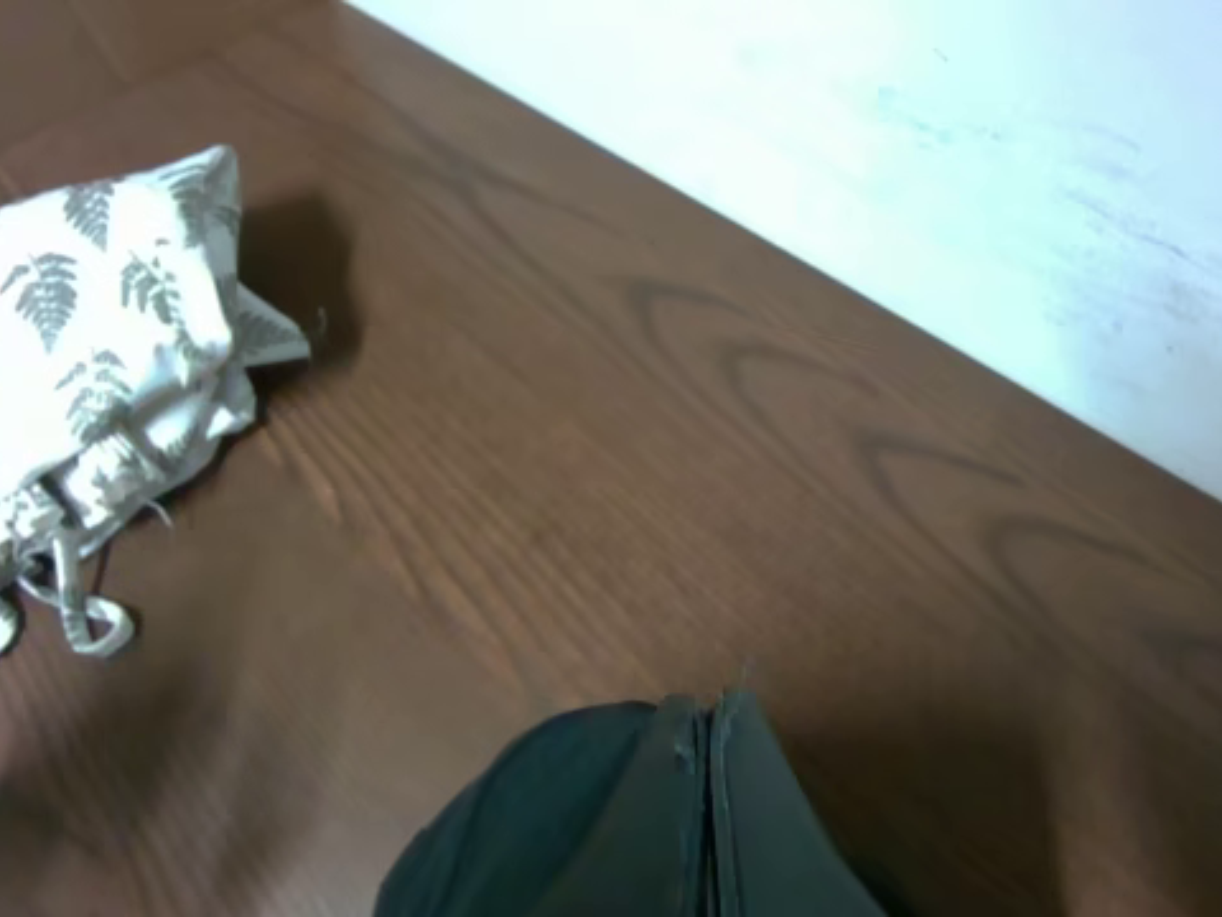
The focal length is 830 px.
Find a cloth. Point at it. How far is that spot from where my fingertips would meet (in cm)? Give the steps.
Where the fingertips would meet: pixel (706, 758), depth ≈ 9.5 cm
Cloth: pixel (85, 322), depth ≈ 44.9 cm
Forward = object depth - fingertip depth = 44.9 - 9.5 = 35.4 cm
Right of the fingertips ≈ -34.2 cm
Down from the fingertips ≈ -10.8 cm
Total distance = sqrt(forward^2 + right^2 + down^2) = sqrt(35.4^2 + (-34.2)^2 + (-10.8)^2) = 50.4 cm
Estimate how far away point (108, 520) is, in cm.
46.2
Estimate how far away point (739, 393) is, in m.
0.53
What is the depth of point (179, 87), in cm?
71.6
